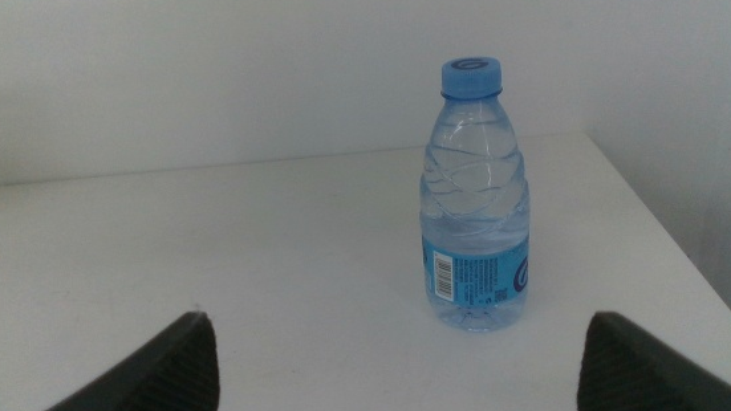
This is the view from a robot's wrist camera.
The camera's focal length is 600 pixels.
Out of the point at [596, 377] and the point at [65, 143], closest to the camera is the point at [596, 377].
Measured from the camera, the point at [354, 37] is 593 mm away.
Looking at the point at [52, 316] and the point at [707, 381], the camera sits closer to the point at [707, 381].
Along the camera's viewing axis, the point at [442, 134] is 337 mm out.
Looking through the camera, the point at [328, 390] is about 350 mm away.
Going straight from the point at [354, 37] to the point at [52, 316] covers 362 mm.
